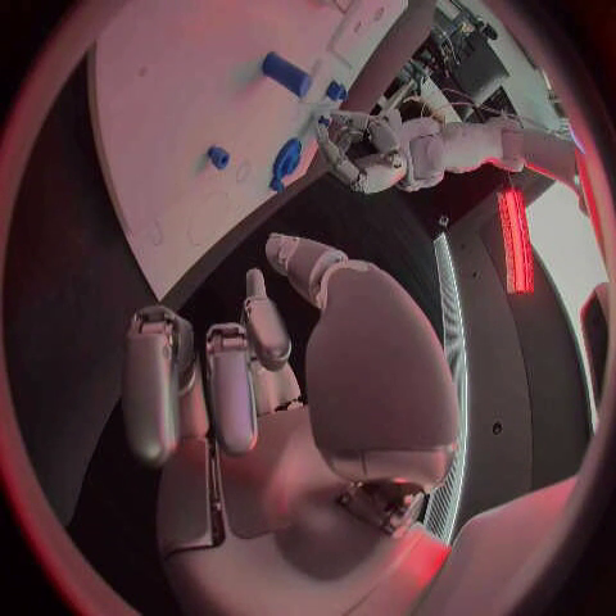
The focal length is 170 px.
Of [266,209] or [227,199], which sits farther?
[266,209]

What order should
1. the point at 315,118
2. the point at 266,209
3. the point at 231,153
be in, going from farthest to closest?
the point at 266,209
the point at 315,118
the point at 231,153

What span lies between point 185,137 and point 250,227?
0.924ft

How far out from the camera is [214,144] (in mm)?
109

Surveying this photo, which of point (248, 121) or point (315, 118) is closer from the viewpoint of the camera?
point (248, 121)

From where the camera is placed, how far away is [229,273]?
1.049ft

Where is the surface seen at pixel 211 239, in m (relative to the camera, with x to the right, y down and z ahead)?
(-0.132, -0.076, 0.217)

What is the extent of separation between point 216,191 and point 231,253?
0.178 m

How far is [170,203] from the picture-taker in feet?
0.353

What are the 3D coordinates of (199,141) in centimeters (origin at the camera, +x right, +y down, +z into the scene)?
(-7.9, -10.0, 9.4)

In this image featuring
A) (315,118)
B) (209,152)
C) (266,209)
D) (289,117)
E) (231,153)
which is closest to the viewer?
(209,152)

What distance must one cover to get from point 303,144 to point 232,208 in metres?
0.169

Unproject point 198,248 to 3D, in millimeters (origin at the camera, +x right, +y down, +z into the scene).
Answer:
(-140, -62, 199)

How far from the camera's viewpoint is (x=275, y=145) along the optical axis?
19.6 cm

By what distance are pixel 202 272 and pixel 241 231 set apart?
10.8cm

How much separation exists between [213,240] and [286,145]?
15.9 centimetres

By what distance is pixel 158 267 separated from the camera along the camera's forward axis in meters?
0.140

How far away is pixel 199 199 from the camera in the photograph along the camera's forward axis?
14.1cm

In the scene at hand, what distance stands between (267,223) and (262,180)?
0.161m

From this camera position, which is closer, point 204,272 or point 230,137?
point 230,137

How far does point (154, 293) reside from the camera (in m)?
0.158

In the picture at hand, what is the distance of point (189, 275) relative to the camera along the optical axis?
0.236 m

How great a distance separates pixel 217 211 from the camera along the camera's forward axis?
18.7cm
